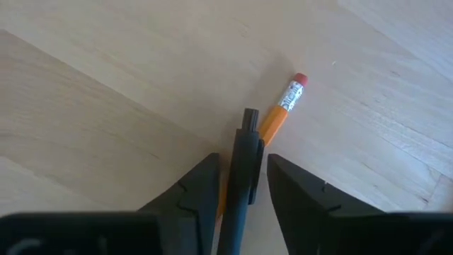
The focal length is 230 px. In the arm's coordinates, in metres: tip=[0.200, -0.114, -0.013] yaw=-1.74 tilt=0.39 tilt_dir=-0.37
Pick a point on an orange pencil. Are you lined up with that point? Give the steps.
Orange pencil: pixel (274, 120)
Going straight down, the gripper lands at: (248, 165)
Offset right in the image ≈ 0.014 m
Offset up in the image ≈ 0.022 m
Image right, in the arm's axes = (cos(yaw), sin(yaw)) = (cos(-1.74), sin(-1.74)) = (-0.168, -0.986)
Image up, in the arm's axes = (-sin(yaw), cos(yaw)) = (0.986, -0.168)
Move = offset right × image right + offset up × image up = 0.014 × (-0.168, -0.986) + 0.022 × (0.986, -0.168) = (0.019, -0.018) m
Goal = tip + move = (0.200, -0.114) + (0.019, -0.018) = (0.219, -0.132) m
Length of the move = √(0.019² + (-0.018)²) = 0.026 m
Lined up (within 0.02 m)? 0.026 ≥ 0.02, so no
